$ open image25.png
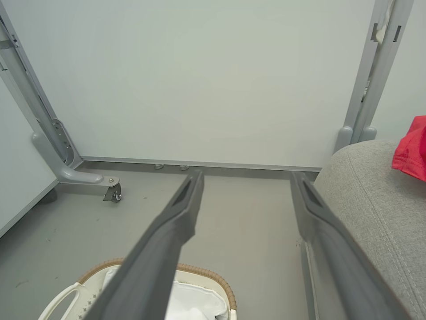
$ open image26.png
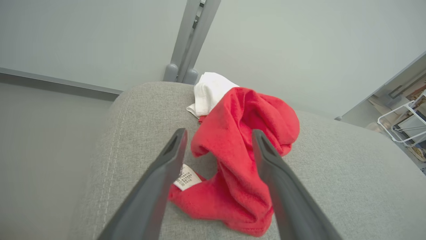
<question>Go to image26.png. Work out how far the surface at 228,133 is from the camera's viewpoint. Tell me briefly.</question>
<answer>Looks like 135 millimeters.</answer>
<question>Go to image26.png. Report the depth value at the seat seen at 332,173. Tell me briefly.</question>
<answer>Roughly 271 millimeters from the viewpoint.</answer>
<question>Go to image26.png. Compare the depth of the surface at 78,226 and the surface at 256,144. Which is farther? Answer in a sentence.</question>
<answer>That's the surface at 78,226.</answer>
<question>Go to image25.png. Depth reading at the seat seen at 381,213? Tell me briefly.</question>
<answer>239 millimeters, roughly.</answer>
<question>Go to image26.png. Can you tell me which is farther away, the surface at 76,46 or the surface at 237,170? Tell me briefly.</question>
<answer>the surface at 76,46</answer>
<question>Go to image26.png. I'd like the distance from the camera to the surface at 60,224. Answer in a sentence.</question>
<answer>That's 362 millimeters.</answer>
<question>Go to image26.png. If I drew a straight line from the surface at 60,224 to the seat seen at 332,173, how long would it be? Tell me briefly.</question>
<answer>Roughly 592 millimeters.</answer>
